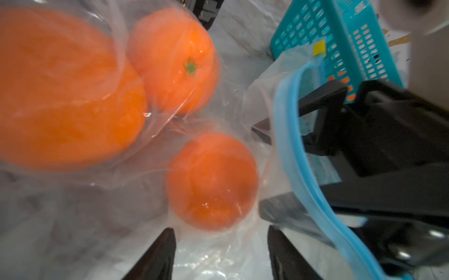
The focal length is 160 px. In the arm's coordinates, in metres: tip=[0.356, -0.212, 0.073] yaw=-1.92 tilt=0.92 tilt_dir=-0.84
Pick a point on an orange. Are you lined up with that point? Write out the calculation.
Orange: pixel (172, 54)
Going straight down, the gripper lands at: (188, 223)
Offset right in the image ≈ -0.040 m
Offset up in the image ≈ 0.108 m
Image right, in the arm's axes = (cos(yaw), sin(yaw)) = (cos(-1.92), sin(-1.92)) = (-0.342, -0.940)
Image up, in the arm's axes = (-sin(yaw), cos(yaw)) = (0.940, -0.342)
Move = offset right * image right + offset up * image up = -0.040 * (-0.342, -0.940) + 0.108 * (0.940, -0.342) = (0.115, 0.001) m
Target = tip + move = (0.356, -0.212) + (0.115, 0.001) = (0.471, -0.211) m
Length of the move = sqrt(0.115^2 + 0.001^2) = 0.115 m
Lined up (within 0.02 m)? 0.115 >= 0.02, so no
